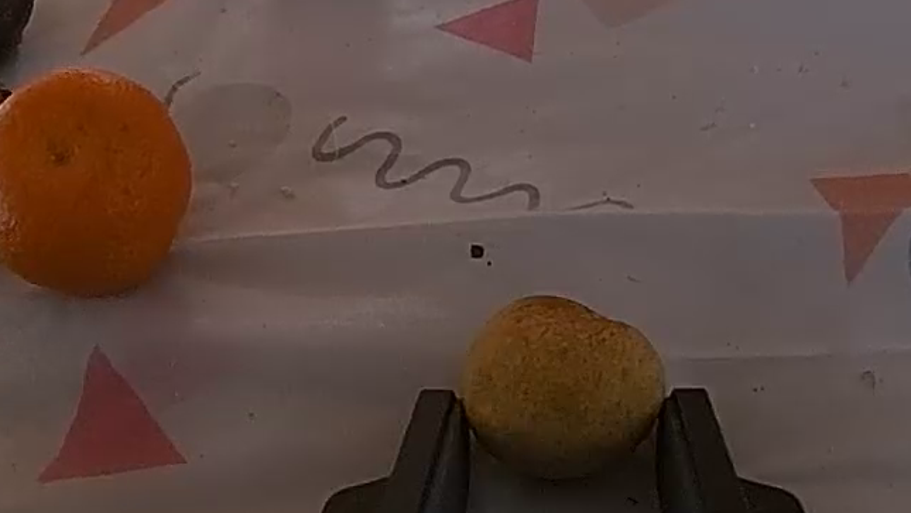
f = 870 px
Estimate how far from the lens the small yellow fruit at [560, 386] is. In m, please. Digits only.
0.111
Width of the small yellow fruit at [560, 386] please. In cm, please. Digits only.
2.7
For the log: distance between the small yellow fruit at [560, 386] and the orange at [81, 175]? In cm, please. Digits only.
8.6
